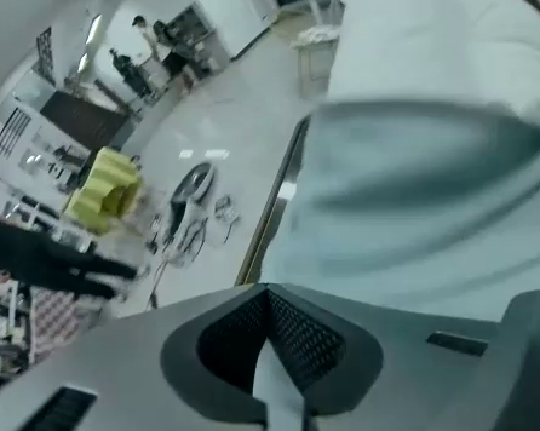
* **viewer distance to point column 147, row 217:** 166 centimetres
* **point column 107, row 208 distance from viewpoint:** 135 centimetres
* **measured distance point column 147, row 166 to point column 147, row 217:** 100 centimetres
* **direct distance point column 185, row 80–point column 107, row 208:** 297 centimetres
* **3D distance between point column 230, row 165 and point column 187, row 294:** 102 centimetres
* **point column 147, row 166 distance from viewpoint:** 221 centimetres
